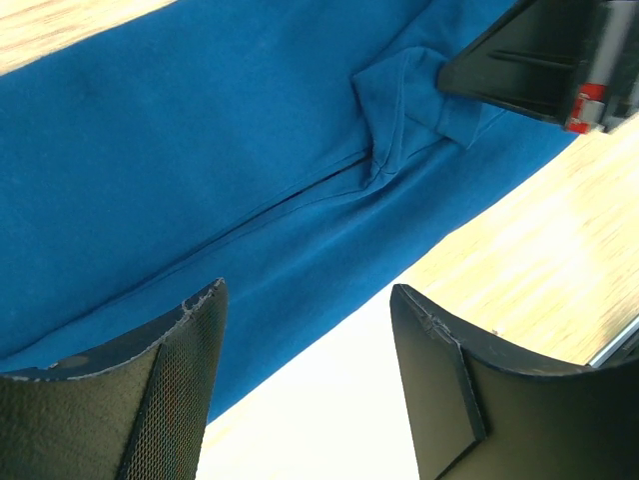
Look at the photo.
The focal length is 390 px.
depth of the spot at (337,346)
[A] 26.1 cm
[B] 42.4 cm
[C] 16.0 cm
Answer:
A
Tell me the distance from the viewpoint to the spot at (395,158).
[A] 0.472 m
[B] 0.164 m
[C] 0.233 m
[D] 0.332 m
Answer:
C
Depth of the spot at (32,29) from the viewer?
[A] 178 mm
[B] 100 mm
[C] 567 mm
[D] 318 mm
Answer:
A
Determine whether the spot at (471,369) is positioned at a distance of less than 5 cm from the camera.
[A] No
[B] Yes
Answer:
A
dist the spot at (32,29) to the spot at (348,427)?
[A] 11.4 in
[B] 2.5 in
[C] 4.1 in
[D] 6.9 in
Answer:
A
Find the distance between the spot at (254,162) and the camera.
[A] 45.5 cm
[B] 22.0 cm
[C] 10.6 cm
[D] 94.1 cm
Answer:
B
